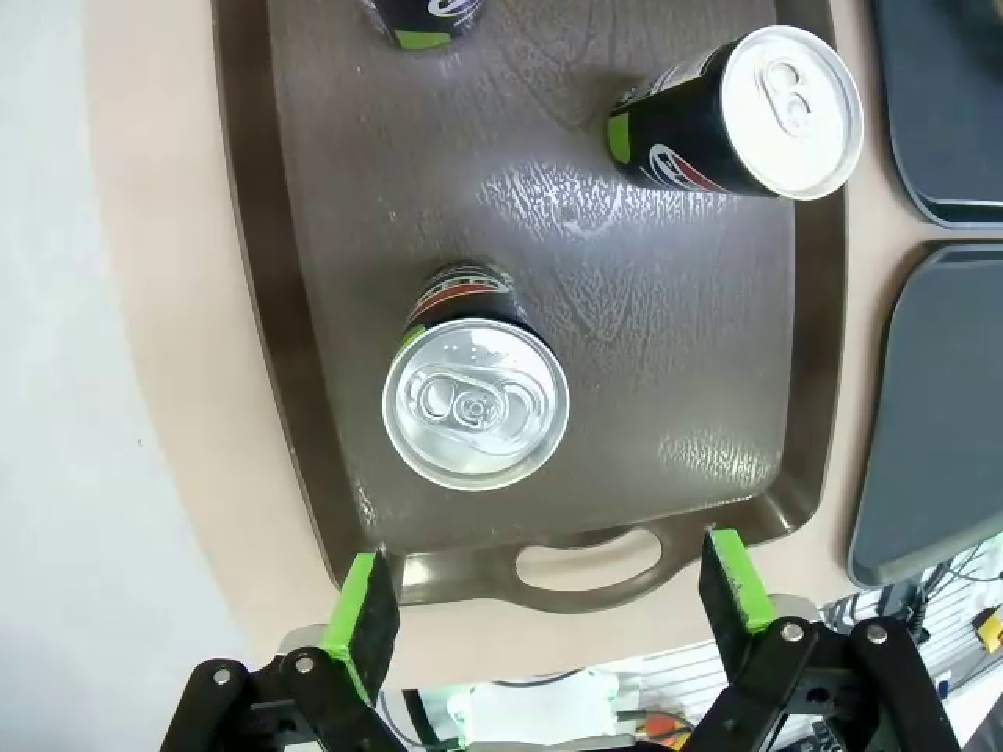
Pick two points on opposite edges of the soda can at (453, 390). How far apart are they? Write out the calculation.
True span ≈ 4.9 cm
Endpoints: (386, 430), (542, 339)
Apparent span = √((542 - 386)² + (430 - 339)²) = 181 px
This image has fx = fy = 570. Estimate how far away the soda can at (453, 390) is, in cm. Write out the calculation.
Depth = focal length × true span / apparent span = 570 × 4.9 / 181 = 15.4 cm
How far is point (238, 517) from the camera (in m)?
0.300
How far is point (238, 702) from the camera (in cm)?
9.9
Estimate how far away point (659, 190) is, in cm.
25.1
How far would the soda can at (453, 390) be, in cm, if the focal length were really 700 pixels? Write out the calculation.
Depth = focal length × true span / apparent span = 700 × 4.9 / 181 = 19.0 cm
